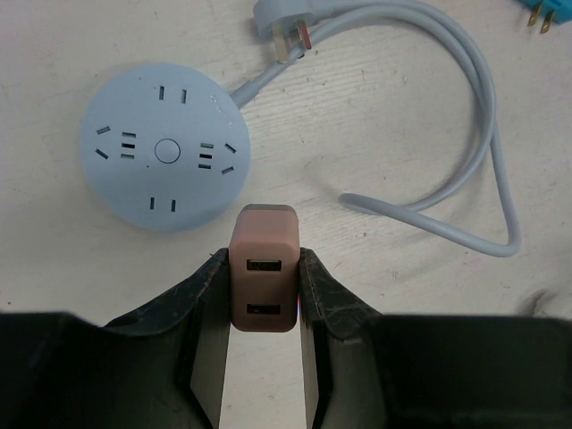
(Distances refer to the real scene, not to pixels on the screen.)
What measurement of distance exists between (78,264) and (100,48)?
0.143 meters

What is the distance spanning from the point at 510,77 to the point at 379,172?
0.130m

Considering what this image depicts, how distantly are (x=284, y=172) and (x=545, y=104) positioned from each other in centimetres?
22.3

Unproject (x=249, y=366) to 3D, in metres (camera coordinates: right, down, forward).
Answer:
(-0.024, 0.120, 0.281)

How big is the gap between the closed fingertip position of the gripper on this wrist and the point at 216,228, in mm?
112

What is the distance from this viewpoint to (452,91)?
266mm

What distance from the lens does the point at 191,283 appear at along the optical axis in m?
0.102

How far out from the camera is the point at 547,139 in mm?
289

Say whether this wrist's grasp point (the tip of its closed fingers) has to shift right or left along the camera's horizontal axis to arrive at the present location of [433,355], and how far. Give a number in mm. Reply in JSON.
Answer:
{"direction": "right", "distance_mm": 19}

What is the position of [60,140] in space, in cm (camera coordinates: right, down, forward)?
(-14.2, -5.0, 22.5)

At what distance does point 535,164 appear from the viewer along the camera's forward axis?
291 mm

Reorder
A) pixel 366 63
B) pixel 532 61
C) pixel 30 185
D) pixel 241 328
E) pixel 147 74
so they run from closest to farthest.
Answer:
pixel 241 328 < pixel 147 74 < pixel 30 185 < pixel 366 63 < pixel 532 61

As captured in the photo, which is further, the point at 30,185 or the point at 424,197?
the point at 424,197

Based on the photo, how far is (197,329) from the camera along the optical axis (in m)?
0.077

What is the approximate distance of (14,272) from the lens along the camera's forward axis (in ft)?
0.773

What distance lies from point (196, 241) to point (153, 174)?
2.46 inches

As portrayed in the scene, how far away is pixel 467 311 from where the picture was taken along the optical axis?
1.021 feet

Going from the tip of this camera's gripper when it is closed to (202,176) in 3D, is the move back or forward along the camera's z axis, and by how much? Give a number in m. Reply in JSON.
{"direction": "forward", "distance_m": 0.067}

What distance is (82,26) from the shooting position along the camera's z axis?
0.704 feet

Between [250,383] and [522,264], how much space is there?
25.8 centimetres

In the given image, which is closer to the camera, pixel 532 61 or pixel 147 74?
pixel 147 74

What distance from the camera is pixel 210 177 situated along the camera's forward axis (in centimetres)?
21.7

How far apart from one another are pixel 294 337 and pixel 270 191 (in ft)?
0.393

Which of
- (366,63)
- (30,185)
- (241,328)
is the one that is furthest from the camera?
(366,63)

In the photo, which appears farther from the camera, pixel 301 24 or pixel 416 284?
pixel 416 284

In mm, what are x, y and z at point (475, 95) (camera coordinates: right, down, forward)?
(152, -95, 269)

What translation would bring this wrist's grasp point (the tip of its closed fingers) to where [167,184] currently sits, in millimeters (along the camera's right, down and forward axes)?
(-63, -37, 64)
